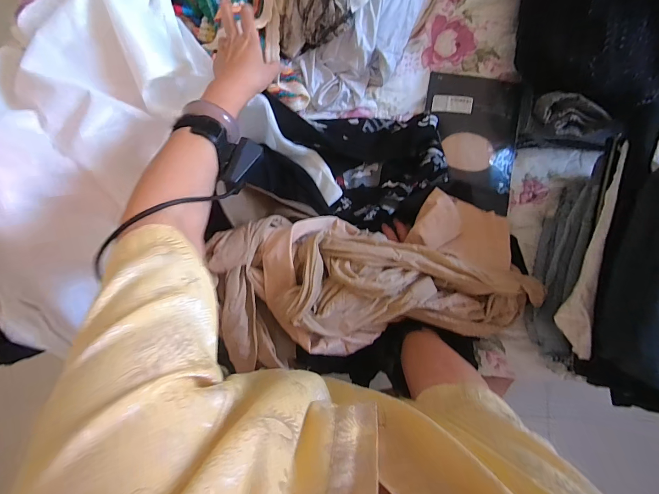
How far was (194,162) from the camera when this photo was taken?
0.346 metres

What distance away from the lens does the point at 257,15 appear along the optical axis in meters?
0.559

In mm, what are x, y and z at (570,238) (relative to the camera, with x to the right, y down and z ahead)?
(397, -13, 535)

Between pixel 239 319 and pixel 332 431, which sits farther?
pixel 239 319

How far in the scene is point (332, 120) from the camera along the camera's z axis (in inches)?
23.93

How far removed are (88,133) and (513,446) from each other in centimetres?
58.1

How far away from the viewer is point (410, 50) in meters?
0.620

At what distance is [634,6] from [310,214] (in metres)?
0.587

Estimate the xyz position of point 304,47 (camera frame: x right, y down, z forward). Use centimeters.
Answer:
(-4.5, -37.0, 60.1)

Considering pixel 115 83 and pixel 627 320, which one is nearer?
pixel 627 320

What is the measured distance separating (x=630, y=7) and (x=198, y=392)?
2.514 ft

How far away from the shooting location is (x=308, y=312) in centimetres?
44.7

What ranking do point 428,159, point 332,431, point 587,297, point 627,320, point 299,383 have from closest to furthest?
point 332,431, point 299,383, point 627,320, point 587,297, point 428,159

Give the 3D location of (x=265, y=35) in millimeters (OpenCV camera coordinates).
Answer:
(-113, -370, 568)

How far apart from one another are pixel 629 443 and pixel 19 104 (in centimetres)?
192.6

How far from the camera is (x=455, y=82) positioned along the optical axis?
0.591 metres

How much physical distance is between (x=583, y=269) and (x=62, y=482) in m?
0.597

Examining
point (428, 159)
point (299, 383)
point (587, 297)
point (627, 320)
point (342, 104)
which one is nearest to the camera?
point (299, 383)

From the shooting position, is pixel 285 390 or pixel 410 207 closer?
pixel 285 390

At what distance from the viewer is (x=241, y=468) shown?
0.183 meters

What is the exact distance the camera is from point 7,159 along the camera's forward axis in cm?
38.1

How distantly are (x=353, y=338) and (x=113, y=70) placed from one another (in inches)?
20.88

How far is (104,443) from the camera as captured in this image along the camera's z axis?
0.532ft
